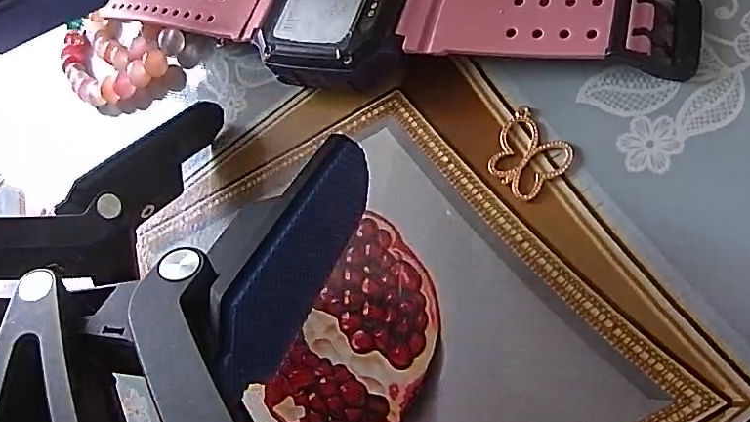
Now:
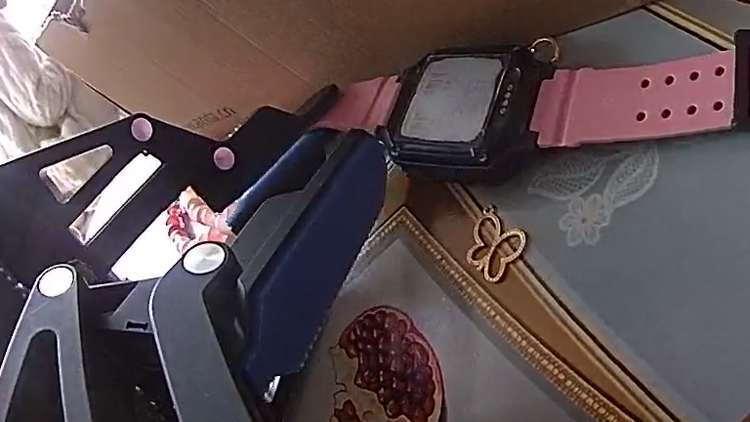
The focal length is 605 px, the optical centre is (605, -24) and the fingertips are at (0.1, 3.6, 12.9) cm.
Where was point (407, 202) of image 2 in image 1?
[405, 85]
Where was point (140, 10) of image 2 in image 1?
out of view
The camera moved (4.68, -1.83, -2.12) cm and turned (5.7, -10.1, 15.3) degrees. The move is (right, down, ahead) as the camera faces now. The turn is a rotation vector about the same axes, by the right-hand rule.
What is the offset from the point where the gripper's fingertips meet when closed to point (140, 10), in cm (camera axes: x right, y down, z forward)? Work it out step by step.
Same point in image 1: out of view, so can't triangulate
Estimated depth ≈ 16.8 cm
Right of the camera ≈ -16.6 cm
Down from the camera ≈ 1.2 cm
From the fingertips = (right, down, depth) − fingertips = (-16.6, 1.2, 16.8) − (0.1, 3.6, 12.9) = (-16.7, -2.4, 3.9) cm
Is that point where the fingertips would close? no
